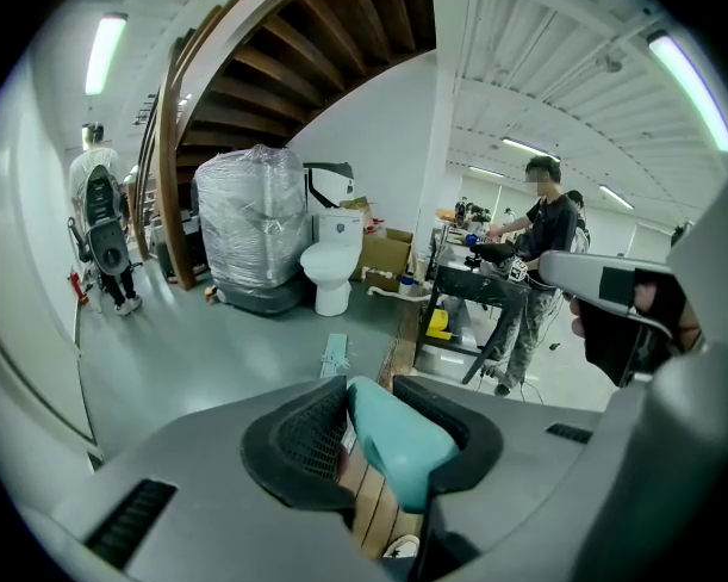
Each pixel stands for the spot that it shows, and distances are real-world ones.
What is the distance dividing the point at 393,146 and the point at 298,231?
1.453 metres

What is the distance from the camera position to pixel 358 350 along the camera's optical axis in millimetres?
1157

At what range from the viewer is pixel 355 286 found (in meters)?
1.812

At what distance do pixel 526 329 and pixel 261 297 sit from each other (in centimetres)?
192.0

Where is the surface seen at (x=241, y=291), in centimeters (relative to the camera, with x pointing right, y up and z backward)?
(-89.4, -0.6, -118.0)

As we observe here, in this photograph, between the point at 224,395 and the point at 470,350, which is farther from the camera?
the point at 470,350

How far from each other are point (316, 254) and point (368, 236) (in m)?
0.637

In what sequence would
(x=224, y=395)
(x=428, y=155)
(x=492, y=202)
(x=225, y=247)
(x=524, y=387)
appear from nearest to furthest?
(x=224, y=395) → (x=225, y=247) → (x=524, y=387) → (x=428, y=155) → (x=492, y=202)

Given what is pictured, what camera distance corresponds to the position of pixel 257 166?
2.719 feet

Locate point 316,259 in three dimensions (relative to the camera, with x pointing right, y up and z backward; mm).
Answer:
(-314, 208, -1162)

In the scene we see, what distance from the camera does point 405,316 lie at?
57.90 inches

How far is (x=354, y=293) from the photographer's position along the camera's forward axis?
1705 mm

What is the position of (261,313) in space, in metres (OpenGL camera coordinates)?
(-0.813, -0.176, -1.328)

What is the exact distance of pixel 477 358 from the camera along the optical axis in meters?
1.106

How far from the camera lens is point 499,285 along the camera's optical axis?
0.820 m

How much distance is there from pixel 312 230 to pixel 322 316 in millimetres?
811

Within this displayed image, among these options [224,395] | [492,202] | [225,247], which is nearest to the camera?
[224,395]

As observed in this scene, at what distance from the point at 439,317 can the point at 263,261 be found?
1266 millimetres

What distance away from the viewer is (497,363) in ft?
4.621

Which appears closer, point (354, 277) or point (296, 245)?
point (296, 245)

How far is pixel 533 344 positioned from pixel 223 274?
236.9 centimetres

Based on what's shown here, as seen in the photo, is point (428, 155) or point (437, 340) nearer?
point (437, 340)

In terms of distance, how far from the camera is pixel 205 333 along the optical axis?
3.516 feet
